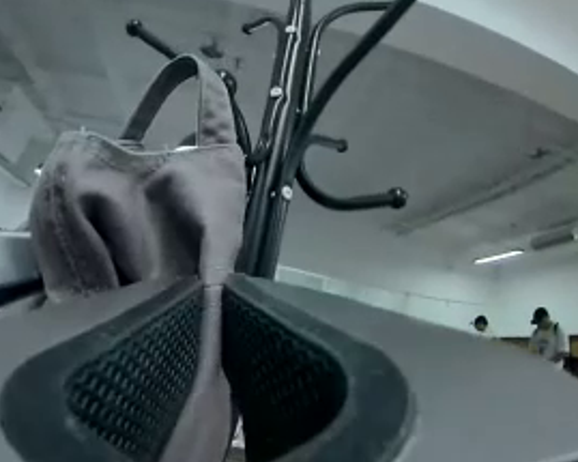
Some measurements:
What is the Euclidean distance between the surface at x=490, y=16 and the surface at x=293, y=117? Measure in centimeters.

roughly 109.5 cm

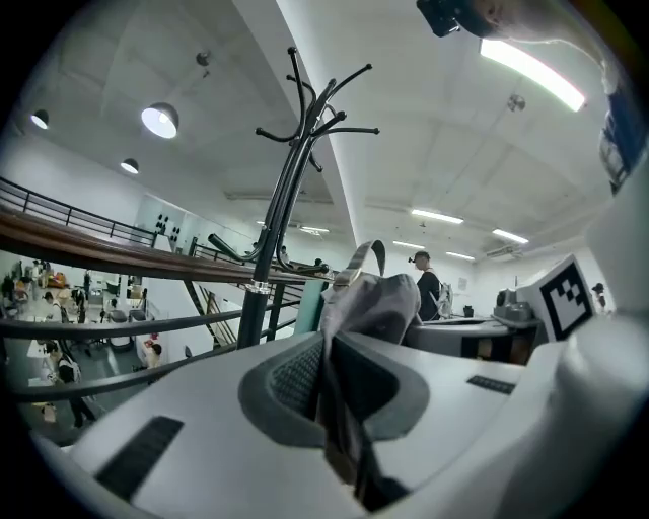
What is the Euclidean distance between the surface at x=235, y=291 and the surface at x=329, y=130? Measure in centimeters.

roughly 475.8 cm

